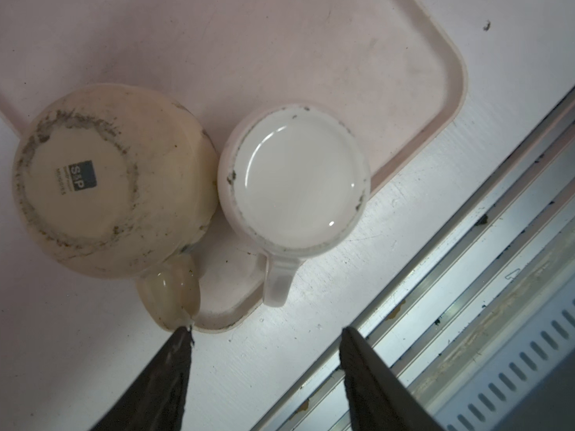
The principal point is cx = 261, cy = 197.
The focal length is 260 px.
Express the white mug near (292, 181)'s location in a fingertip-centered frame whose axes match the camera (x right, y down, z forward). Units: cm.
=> [1.1, -5.6, 0.3]
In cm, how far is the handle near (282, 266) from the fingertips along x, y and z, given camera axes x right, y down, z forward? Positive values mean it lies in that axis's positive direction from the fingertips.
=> [0.8, -2.3, 1.7]
